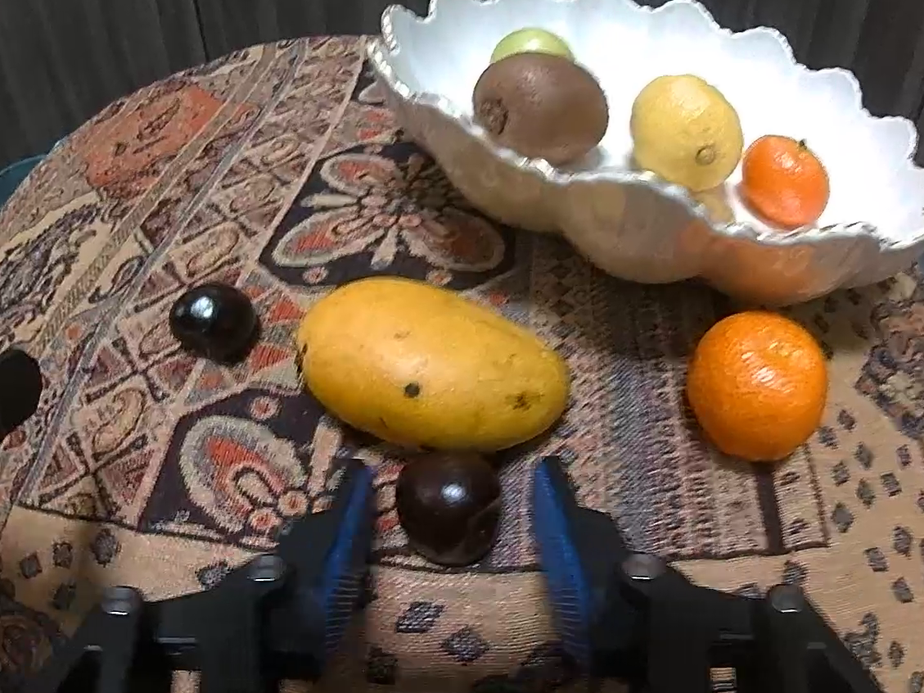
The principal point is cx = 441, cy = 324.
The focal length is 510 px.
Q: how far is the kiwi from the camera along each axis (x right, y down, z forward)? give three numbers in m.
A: (0.037, -0.095, 0.188)
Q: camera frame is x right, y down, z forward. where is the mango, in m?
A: (-0.009, 0.006, 0.118)
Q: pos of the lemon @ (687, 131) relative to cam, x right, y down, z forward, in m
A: (0.094, -0.083, 0.174)
